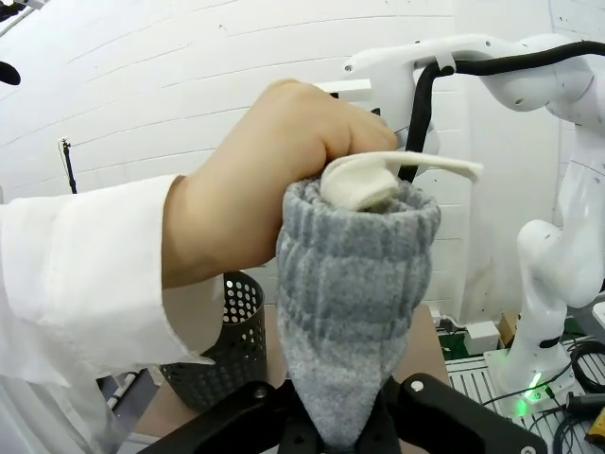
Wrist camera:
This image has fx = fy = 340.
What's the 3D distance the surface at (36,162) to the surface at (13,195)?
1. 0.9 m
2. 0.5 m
2
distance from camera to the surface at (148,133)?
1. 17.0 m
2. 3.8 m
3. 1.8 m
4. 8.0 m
3
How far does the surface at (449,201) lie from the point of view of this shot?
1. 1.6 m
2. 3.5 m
1
